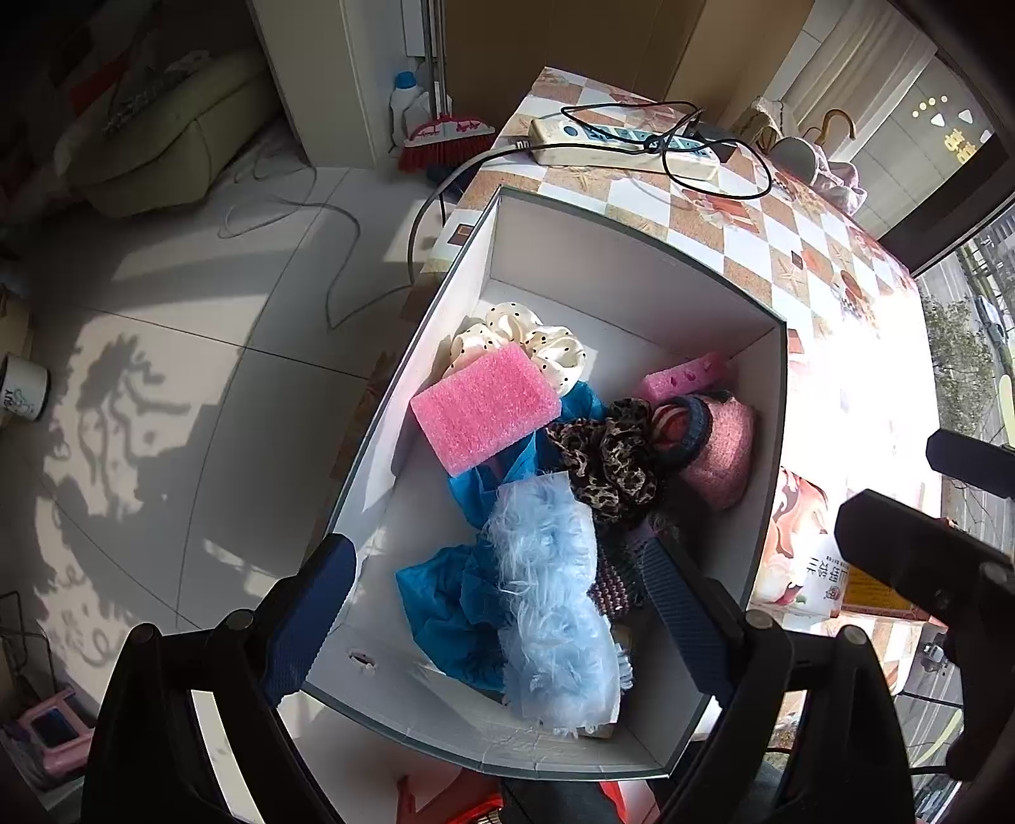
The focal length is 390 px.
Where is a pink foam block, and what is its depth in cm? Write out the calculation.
Pixel: (474, 413)
Edges: (428, 441), (541, 373)
Apparent size = sqrt((541 - 428)^2 + (441 - 373)^2) = 132 px
Actual size: about 6.9 cm
Depth = focal length * actual size / apparent size = 390 * 6.9 / 132 = 20.4 cm
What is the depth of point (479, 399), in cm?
20.2
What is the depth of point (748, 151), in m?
0.371
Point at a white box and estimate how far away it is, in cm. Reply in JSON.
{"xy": [642, 307], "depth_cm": 25.4}
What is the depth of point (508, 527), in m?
0.185
